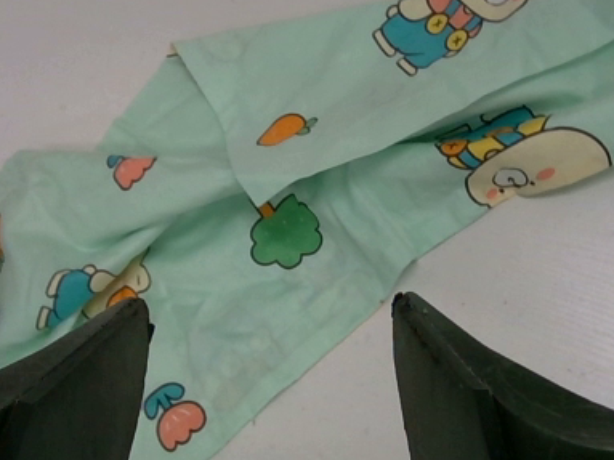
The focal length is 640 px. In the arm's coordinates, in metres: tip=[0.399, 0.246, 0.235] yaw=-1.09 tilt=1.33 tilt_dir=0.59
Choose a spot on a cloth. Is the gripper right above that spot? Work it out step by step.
Cloth: pixel (297, 157)
Where the gripper would land: (445, 421)
Offset right in the picture ≈ -0.057 m
Offset up in the picture ≈ 0.139 m
Picture right, in the arm's axes = (cos(yaw), sin(yaw)) = (cos(-1.09), sin(-1.09)) = (0.462, -0.887)
Picture up, in the arm's axes = (-sin(yaw), cos(yaw)) = (0.887, 0.462)
Move = offset right × picture right + offset up × picture up = -0.057 × (0.462, -0.887) + 0.139 × (0.887, 0.462) = (0.097, 0.115) m
Target = tip + move = (0.399, 0.246) + (0.097, 0.115) = (0.496, 0.361) m
Distance to move = √(0.097² + 0.115²) = 0.150 m
Lined up (within 0.02 m)? 0.150 ≥ 0.02, so no
